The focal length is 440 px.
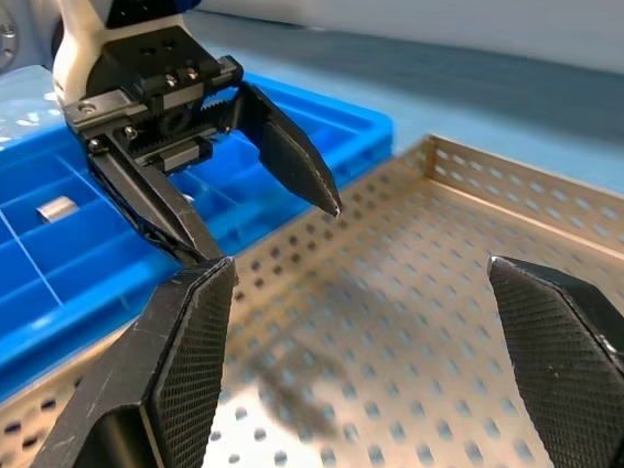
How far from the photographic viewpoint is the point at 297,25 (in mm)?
782

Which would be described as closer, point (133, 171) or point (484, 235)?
point (133, 171)

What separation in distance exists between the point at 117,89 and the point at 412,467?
20.1 centimetres

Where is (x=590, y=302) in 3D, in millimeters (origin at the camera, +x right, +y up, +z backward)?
(47, -12, -73)

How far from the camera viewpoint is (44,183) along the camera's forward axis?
363 mm

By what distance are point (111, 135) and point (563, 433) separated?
0.536ft

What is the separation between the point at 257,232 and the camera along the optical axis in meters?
0.258

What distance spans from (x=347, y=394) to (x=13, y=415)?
0.483ft

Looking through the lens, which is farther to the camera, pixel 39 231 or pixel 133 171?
pixel 39 231

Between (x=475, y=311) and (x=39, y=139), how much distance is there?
363 mm

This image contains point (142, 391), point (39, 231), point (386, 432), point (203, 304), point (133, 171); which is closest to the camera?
point (142, 391)

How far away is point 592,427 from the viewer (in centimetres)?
6.5

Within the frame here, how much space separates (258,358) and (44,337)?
100 mm

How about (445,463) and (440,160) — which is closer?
(445,463)

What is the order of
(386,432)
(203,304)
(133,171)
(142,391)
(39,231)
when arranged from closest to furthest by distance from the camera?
1. (142,391)
2. (203,304)
3. (133,171)
4. (386,432)
5. (39,231)

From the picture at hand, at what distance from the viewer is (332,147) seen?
349 mm

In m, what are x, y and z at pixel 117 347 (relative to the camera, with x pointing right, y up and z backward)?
(-0.029, -0.017, -0.065)

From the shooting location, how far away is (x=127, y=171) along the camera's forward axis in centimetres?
16.0

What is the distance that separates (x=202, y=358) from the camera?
76 mm

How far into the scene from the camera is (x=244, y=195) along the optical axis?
0.307 meters

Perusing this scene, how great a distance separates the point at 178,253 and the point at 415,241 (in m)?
0.178

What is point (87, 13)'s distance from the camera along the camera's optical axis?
0.512 feet

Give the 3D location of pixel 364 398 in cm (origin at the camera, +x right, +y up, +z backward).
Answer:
(2.5, -7.9, -21.0)
